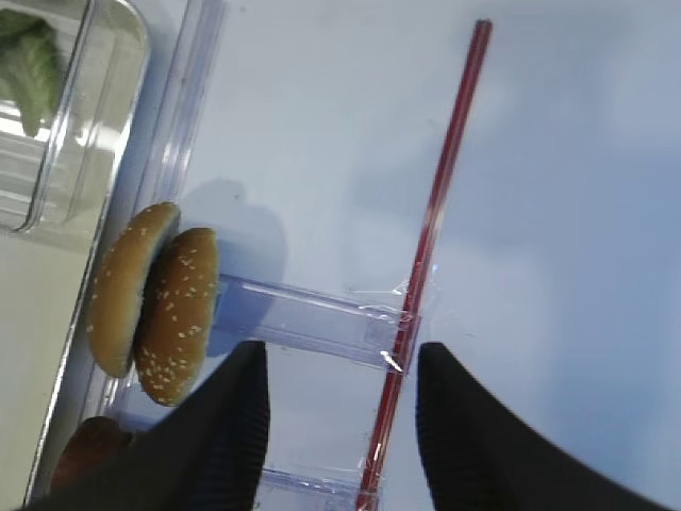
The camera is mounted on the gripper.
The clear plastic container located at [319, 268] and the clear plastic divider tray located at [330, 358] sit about 5.7 cm from each other.
